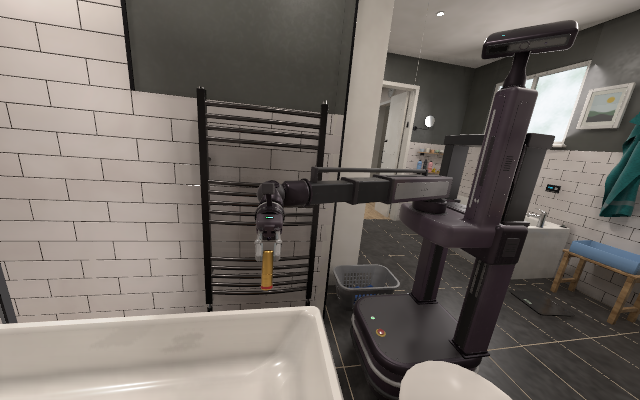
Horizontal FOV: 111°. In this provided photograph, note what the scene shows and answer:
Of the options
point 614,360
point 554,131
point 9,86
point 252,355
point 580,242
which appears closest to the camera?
point 252,355

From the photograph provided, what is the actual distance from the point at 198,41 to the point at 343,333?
1.728 meters

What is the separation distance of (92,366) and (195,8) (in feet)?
3.993

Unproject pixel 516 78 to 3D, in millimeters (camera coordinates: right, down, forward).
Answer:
(650, -402, 742)

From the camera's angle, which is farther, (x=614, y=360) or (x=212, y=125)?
(x=614, y=360)

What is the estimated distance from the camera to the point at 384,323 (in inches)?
46.08

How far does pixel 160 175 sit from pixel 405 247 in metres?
2.589

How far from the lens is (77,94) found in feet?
3.044

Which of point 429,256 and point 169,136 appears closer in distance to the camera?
point 169,136

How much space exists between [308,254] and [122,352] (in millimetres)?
1015

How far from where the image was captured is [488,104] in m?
3.151

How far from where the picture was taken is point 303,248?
1298 millimetres

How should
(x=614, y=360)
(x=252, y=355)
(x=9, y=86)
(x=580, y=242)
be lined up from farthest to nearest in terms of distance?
1. (x=580, y=242)
2. (x=614, y=360)
3. (x=9, y=86)
4. (x=252, y=355)

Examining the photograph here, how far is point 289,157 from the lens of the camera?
3.779ft

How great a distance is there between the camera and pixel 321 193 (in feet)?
2.131

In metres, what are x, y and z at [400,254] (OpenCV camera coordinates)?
(0.923, 0.625, 2.572)

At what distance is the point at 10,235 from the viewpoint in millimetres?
1011

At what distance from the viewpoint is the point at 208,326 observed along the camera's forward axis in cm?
35.3

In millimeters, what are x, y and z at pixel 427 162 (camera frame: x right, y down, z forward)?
(1698, -592, 3541)

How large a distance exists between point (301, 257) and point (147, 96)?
1.026m

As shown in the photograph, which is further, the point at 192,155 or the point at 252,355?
the point at 192,155

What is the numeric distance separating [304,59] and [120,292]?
4.925ft

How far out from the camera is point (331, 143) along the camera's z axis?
1.173 m
